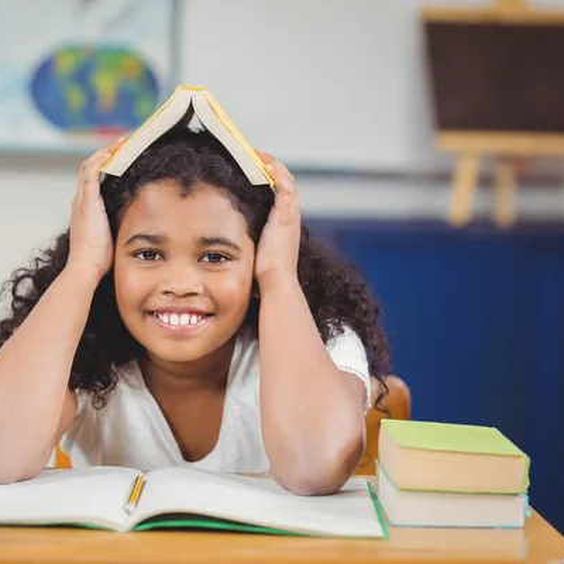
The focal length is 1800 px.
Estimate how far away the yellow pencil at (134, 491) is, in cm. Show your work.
Edge pixels: (142, 474), (127, 513)
Real size parallel to the image plane ≈ 4.5 cm
Size in the image = √((142 − 127)² + (513 − 474)²) = 42 px
Distance = focal length × real size ÷ size in the image = 1800 × 4.5 ÷ 42 = 192.9 cm
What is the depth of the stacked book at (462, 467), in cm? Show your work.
Edge pixels: (376, 472), (529, 472)
Real size parallel to the image plane ≈ 15.9 cm
Size in the image = 529 − 376 = 153 px
Distance = focal length × real size ÷ size in the image = 1800 × 15.9 ÷ 153 = 187.1 cm
